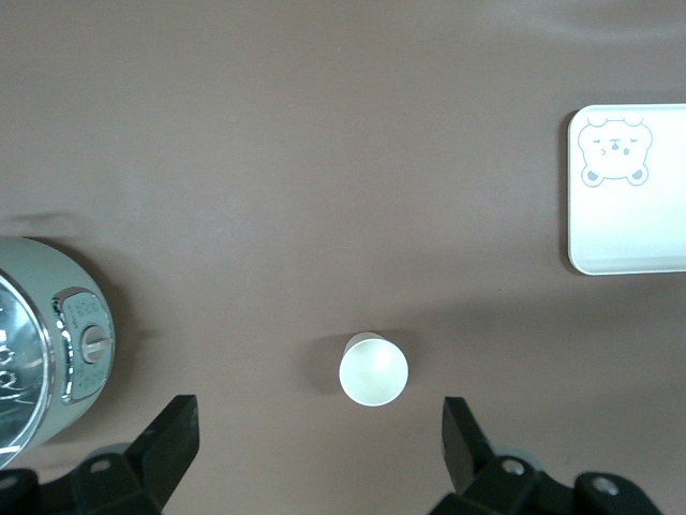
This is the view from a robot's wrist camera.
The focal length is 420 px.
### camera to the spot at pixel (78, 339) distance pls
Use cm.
roughly 43.2 centimeters

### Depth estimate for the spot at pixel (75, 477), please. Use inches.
roughly 4.0 inches

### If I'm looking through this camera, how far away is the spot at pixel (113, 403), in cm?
roughly 53.3 centimeters

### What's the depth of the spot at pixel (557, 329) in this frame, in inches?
roughly 22.0 inches

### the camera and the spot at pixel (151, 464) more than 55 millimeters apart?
yes

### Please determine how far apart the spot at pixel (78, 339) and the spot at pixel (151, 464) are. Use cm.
roughly 38.9 centimeters

